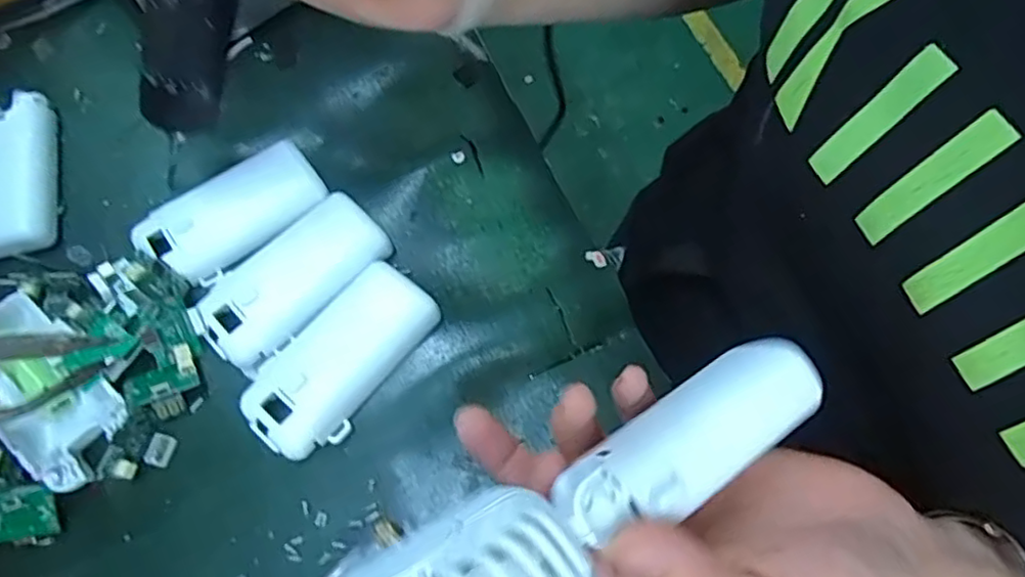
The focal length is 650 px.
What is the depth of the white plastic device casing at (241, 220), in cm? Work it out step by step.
Endpoints: (138, 250), (304, 155)
Actual size ≈ 9.6 cm
Size in pixels = √((304 − 138)² + (250 − 155)²) = 191 px
Depth = focal length × actual size / size in pixels = 650 × 9.6 / 191 = 32.7 cm
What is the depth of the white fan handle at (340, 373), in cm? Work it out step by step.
Endpoints: (404, 276), (268, 447)
Actual size ≈ 10.1 cm
Size in pixels = √((404 − 268)² + (447 − 276)²) = 218 px
Depth = focal length × actual size / size in pixels = 650 × 10.1 / 218 = 30.1 cm
